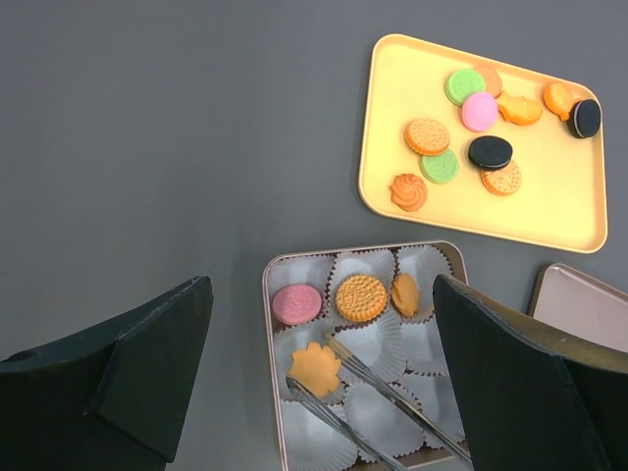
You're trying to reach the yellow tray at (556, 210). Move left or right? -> I'd say right.
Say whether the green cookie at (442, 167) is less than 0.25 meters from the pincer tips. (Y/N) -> N
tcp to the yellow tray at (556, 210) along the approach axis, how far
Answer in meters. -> That'd be 0.234 meters.
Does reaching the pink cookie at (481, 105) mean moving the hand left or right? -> Right for the pink cookie at (481, 105).
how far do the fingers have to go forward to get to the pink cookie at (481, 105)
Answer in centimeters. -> 31.8 centimeters or so.
